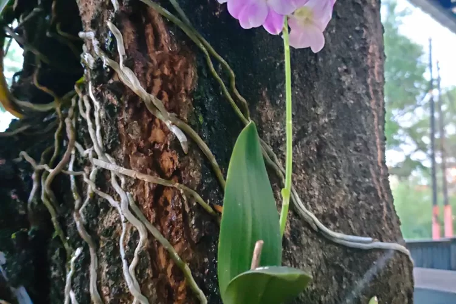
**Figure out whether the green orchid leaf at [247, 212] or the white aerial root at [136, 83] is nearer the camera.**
Between the green orchid leaf at [247, 212] and the white aerial root at [136, 83], the nearer to the camera turns out to be the green orchid leaf.

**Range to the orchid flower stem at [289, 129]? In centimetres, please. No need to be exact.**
Relative to the camera, the orchid flower stem at [289, 129] sits at a depth of 44 cm.

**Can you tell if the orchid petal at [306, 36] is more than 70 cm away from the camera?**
No.

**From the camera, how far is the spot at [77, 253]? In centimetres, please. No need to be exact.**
The camera is separated from the spot at [77, 253] by 50 cm.

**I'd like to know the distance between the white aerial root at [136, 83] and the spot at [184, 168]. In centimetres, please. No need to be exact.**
The real-world distance between the white aerial root at [136, 83] and the spot at [184, 168] is approximately 9 cm.

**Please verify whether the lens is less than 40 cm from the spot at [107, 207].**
No.

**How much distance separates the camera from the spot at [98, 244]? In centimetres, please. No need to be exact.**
From where the picture was taken, the spot at [98, 244] is about 49 cm away.

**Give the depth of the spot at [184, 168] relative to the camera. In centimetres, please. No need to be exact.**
By my estimate, the spot at [184, 168] is 47 cm from the camera.

